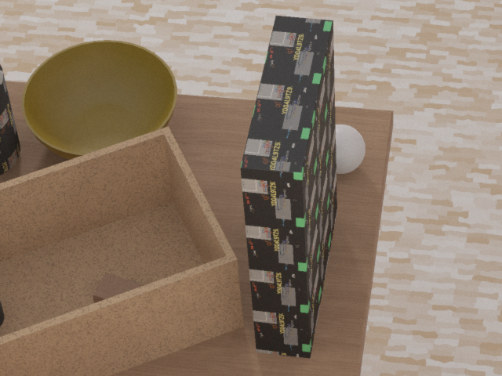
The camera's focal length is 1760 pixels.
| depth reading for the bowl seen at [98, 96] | 2.11 m |
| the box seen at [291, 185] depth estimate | 1.64 m |
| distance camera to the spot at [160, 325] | 1.83 m |
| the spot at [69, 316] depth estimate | 1.77 m |
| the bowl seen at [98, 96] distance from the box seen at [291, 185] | 0.53 m |
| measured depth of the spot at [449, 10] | 3.40 m |
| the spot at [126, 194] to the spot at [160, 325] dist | 0.19 m |
